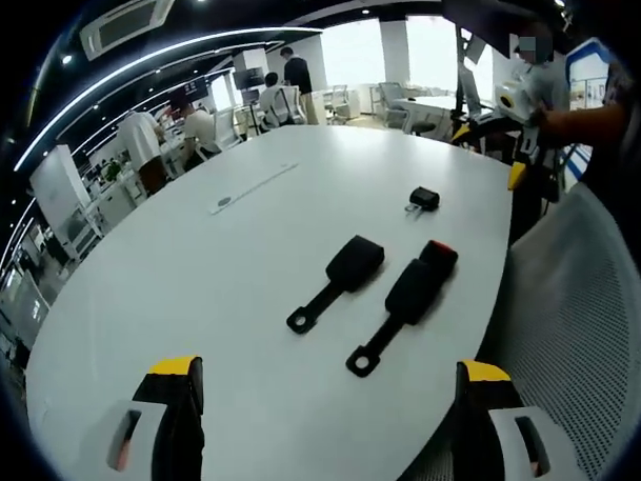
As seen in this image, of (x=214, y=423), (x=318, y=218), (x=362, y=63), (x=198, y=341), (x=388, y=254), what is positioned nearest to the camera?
(x=214, y=423)

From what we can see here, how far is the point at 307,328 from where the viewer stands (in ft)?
0.836

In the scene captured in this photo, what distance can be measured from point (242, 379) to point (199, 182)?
0.665m

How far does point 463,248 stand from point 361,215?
190 millimetres

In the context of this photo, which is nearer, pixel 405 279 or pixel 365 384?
pixel 365 384

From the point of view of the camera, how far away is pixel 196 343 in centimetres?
25.2

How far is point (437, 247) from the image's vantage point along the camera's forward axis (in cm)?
27.9

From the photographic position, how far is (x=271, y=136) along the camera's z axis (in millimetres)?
933

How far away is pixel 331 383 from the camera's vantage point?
20.2cm

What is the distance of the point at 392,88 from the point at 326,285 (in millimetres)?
3379

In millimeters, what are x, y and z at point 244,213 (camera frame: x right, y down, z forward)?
(-164, -60, 464)

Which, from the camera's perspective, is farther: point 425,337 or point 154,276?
point 154,276

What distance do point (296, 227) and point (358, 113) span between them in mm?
4312

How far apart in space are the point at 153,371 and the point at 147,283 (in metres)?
0.396

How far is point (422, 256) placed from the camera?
282mm

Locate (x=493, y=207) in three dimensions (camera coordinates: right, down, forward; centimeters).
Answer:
(36.7, -7.6, 37.1)

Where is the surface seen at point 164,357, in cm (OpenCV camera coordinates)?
(-23.1, 16.6, 23.5)

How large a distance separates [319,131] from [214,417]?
97.6cm

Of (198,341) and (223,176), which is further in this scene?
(223,176)

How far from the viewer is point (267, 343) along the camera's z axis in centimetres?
24.6

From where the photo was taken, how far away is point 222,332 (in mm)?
263

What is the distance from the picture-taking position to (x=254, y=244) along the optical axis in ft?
1.255

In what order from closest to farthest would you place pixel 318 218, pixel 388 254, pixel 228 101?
pixel 388 254 → pixel 318 218 → pixel 228 101
